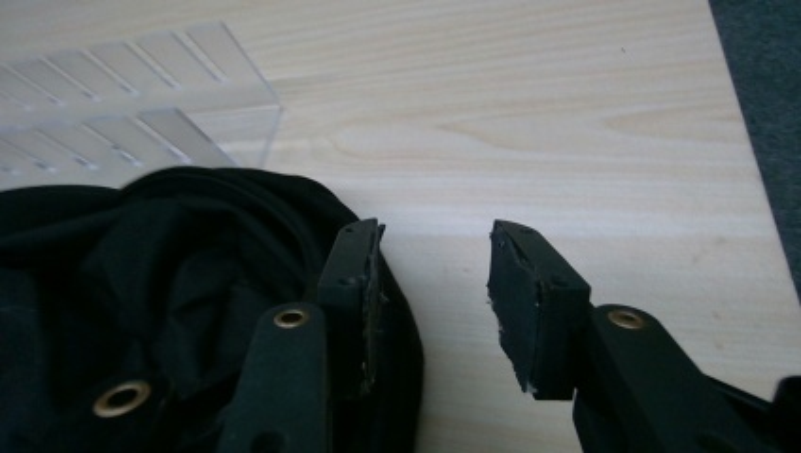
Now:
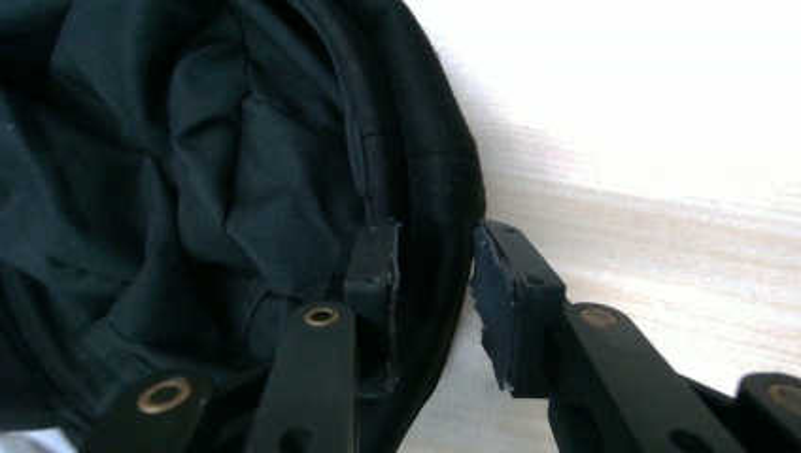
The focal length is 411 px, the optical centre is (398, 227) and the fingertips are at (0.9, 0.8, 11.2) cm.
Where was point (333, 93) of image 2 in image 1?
[301, 274]
